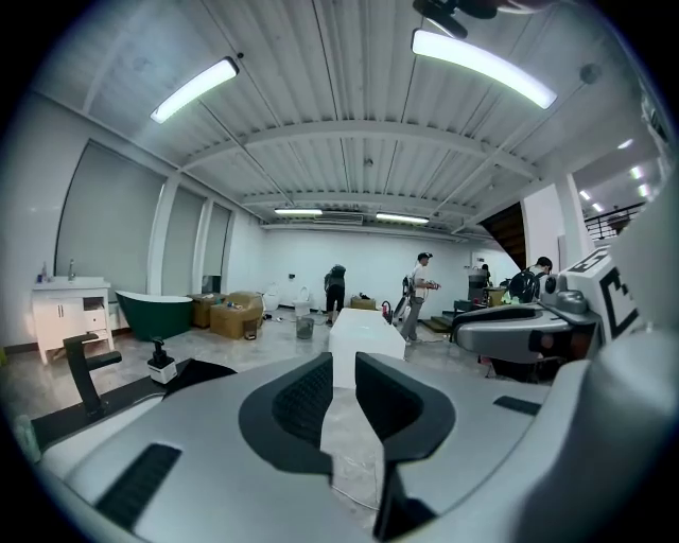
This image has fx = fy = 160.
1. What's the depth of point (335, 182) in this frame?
9.3 ft
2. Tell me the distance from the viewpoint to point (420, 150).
5.7 ft
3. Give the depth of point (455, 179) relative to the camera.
7.0 ft
